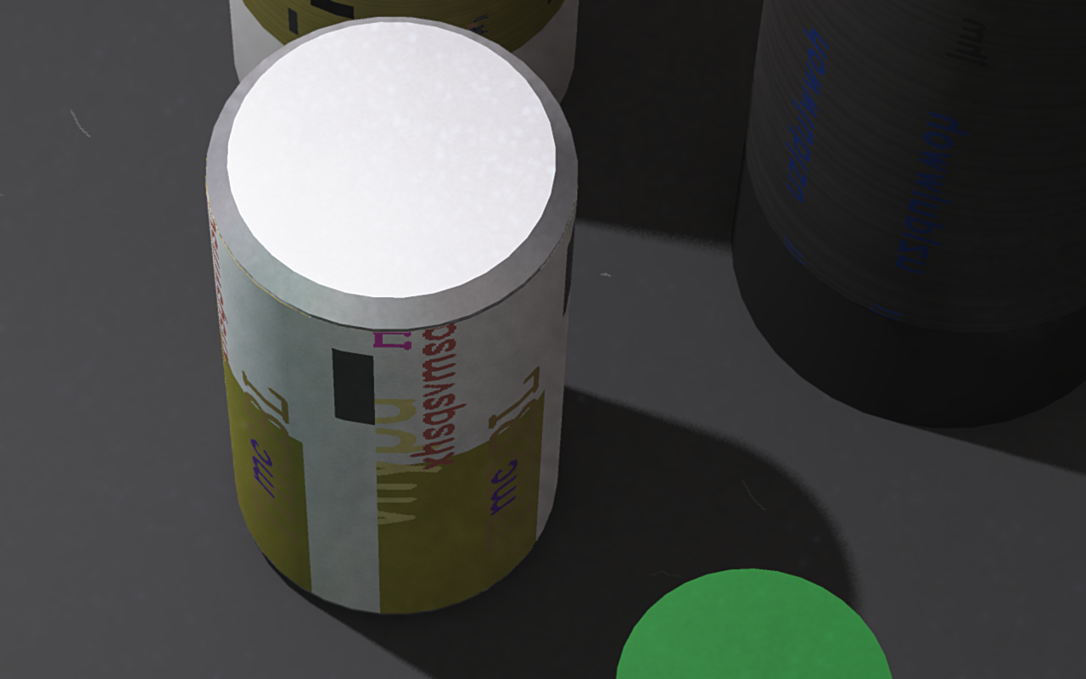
The surface at x=1078, y=305 appears at a camera distance of 0.709 m.
The distance separating the can located at x=394, y=308 and the surface at x=331, y=473 is roughly 0.061 m.
Relative to the can located at x=394, y=308, the surface at x=153, y=377 is further back by 0.130 m.
From the lens, the surface at x=352, y=536 is about 0.683 m away.
The distance of the surface at x=153, y=377 from the surface at x=1004, y=242 is about 0.184 m.
The distance from the camera to the surface at x=1004, y=242 is 0.677 m.
The distance between the lens and the surface at x=331, y=473 is 0.663 m.
